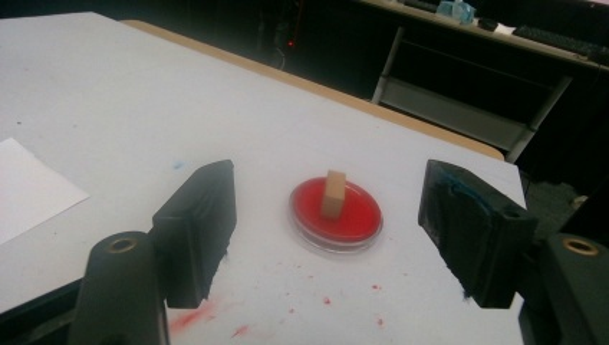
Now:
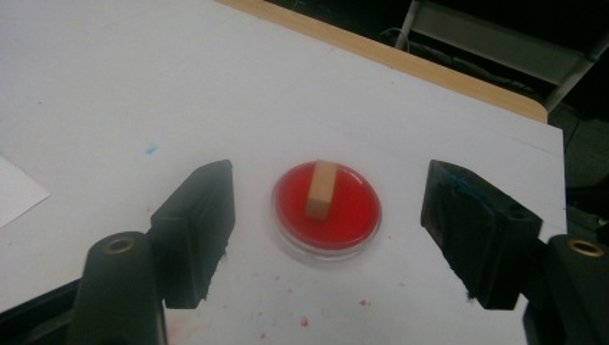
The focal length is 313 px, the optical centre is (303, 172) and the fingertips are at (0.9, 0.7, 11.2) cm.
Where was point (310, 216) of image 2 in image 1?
[325, 215]
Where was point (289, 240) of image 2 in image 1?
[306, 236]
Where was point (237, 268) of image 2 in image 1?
[262, 258]
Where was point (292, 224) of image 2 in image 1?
[310, 221]
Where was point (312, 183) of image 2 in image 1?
[326, 187]
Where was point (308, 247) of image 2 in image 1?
[324, 241]
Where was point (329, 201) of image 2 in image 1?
[343, 201]
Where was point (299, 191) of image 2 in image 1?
[313, 196]
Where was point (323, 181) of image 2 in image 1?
[336, 185]
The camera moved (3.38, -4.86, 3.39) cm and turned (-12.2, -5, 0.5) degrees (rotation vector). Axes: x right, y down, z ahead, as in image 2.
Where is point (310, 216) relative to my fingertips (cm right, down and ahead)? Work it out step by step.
Match in image 1: (325, 215)
Lens distortion: small
With the camera's turn undone = (325, 215) rotated by (12.2, 5, -0.5) degrees = (353, 148)
Parallax in y = 148 - 216 = -68 px
Pixels from centre = 148 - 172 = -24 px
Depth = (focal length * move down - pixels from centre * move ahead) / parallax = (313 * (-4.86) - (-24) * 3.39) / (-68) = (-1521.18 - (-81.36)) / (-68) = -1439.82 / (-68) = 21.2 cm
Right of the camera = (x - centre x) * depth / focal length = (310 - 303) * 21.2 / 313 = 0.5 cm
Down from the camera = (y - centre y) * depth / focal length = (216 - 172) * 21.2 / 313 = 3.0 cm
From the fingertips = (right, down, depth) - fingertips = (0.5, 3.0, 21.2) - (0.9, 0.7, 11.2) = (-0.4, 2.3, 10.0) cm
If I closed now, would that point be between the fingertips? no
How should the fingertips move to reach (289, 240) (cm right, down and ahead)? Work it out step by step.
Match in image 1: (306, 236)
Lens distortion: small
With the camera's turn undone = (306, 236) rotated by (12.2, 5, -0.5) degrees = (333, 168)
Parallax in y = 168 - 240 = -72 px
Pixels from centre = 168 - 172 = -4 px
Depth = (focal length * move down - pixels from centre * move ahead) / parallax = (313 * (-4.86) - (-4) * 3.39) / (-72) = (-1521.18 - (-13.56)) / (-72) = -1507.62 / (-72) = 20.9 cm
Right of the camera = (x - centre x) * depth / focal length = (289 - 303) * 20.9 / 313 = -0.9 cm
Down from the camera = (y - centre y) * depth / focal length = (240 - 172) * 20.9 / 313 = 4.5 cm
From the fingertips = (right, down, depth) - fingertips = (-0.9, 4.5, 20.9) - (0.9, 0.7, 11.2) = (-1.8, 3.8, 9.7) cm
If I closed now, would that point be between the fingertips? no
